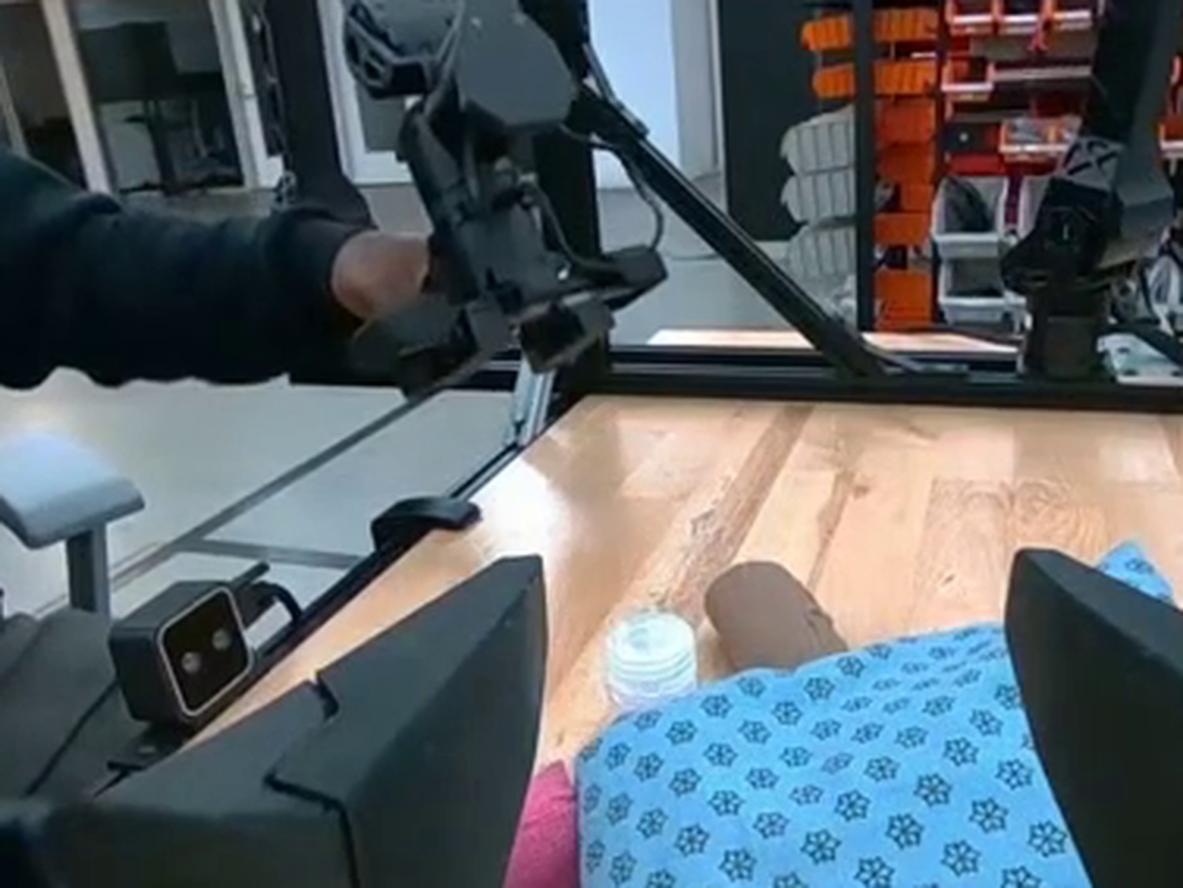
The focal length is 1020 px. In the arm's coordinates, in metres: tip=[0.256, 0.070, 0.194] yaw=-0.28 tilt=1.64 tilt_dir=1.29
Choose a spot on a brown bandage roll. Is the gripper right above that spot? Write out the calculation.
Brown bandage roll: at (773, 629)
Spot straight below the gripper: below the picture
Gap right in the picture ≈ 0.016 m
Gap up in the picture ≈ 0.265 m
Picture right, in the arm's axes = (cos(yaw), sin(yaw)) = (cos(-0.28), sin(-0.28)) = (0.961, -0.276)
Picture up, in the arm's axes = (-sin(yaw), cos(yaw)) = (0.276, 0.961)
Move = gap right × picture right + gap up × picture up = 0.016 × (0.961, -0.276) + 0.265 × (0.276, 0.961) = (0.089, 0.250) m
Target = tip + move = (0.256, 0.070) + (0.089, 0.250) = (0.345, 0.320) m
Distance to move = √(0.089² + 0.250²) = 0.265 m
Lined up (within 0.02 m)? 0.265 ≥ 0.02, so no
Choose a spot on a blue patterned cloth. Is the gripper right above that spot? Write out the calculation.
Blue patterned cloth: at (829, 836)
Spot straight below the gripper: below the picture
Gap right in the picture ≈ 0.020 m
Gap up in the picture ≈ 0.129 m
Picture right, in the arm's axes = (cos(yaw), sin(yaw)) = (cos(-0.28), sin(-0.28)) = (0.961, -0.276)
Picture up, in the arm's axes = (-sin(yaw), cos(yaw)) = (0.276, 0.961)
Move = gap right × picture right + gap up × picture up = 0.020 × (0.961, -0.276) + 0.129 × (0.276, 0.961) = (0.055, 0.118) m
Target = tip + move = (0.256, 0.070) + (0.055, 0.118) = (0.311, 0.188) m
Distance to move = √(0.055² + 0.118²) = 0.130 m
Lined up (within 0.02 m)? 0.130 ≥ 0.02, so no
